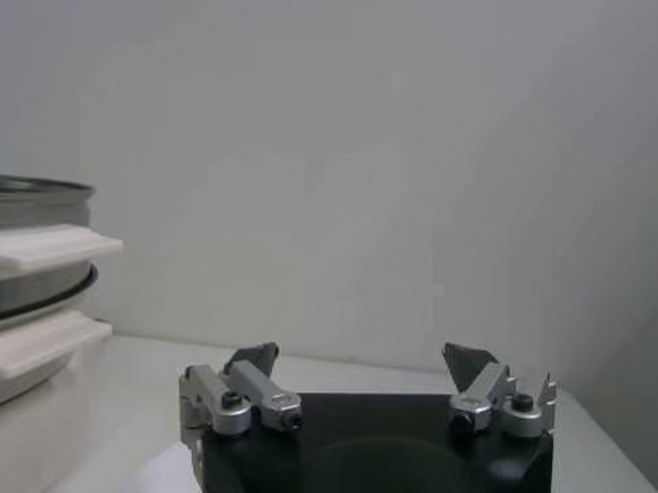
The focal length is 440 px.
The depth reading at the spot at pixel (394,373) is 22 inches.
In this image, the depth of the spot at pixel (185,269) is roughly 24 inches.
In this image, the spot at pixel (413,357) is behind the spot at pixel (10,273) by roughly 14 inches.
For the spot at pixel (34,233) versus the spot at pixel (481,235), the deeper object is the spot at pixel (481,235).
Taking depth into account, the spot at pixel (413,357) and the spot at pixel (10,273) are 18 inches apart.
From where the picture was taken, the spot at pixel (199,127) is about 23 inches away.
